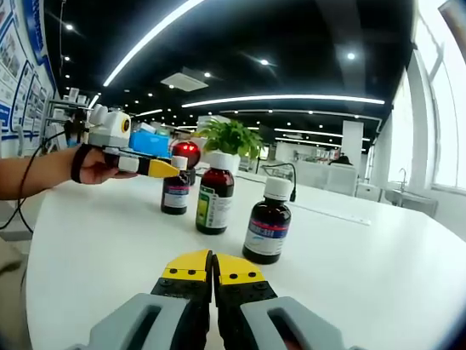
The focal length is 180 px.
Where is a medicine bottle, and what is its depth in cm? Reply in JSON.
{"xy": [175, 189], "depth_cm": 30.0}
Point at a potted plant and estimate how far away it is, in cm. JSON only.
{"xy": [230, 138], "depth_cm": 95.1}
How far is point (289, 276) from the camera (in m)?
0.159
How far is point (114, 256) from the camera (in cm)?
14.9
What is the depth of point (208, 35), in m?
2.455
